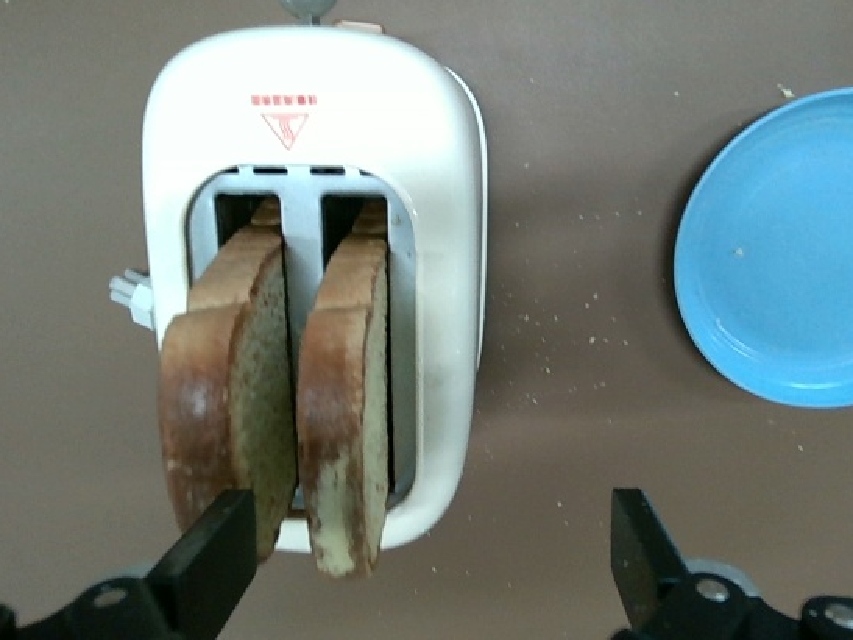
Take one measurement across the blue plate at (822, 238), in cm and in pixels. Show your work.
Actual size ≈ 19.5 cm
Opposite edges: (821, 94), (821, 406)
Size in the image = 406 - 94 = 312 px
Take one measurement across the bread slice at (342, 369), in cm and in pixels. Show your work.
Actual size ≈ 11.2 cm
Opposite edges: (341, 244), (344, 576)
Size in the image = √((344 - 341)² + (576 - 244)²) = 332 px
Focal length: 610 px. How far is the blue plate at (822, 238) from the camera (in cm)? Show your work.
Distance from the camera = focal length · actual size / size in the image = 610 · 19.5 / 312 = 38.1 cm
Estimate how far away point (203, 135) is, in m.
0.219
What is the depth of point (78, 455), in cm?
43.6
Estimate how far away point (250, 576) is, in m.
0.147
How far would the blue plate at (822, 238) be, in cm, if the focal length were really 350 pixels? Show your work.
Distance from the camera = focal length · actual size / size in the image = 350 · 19.5 / 312 = 21.9 cm
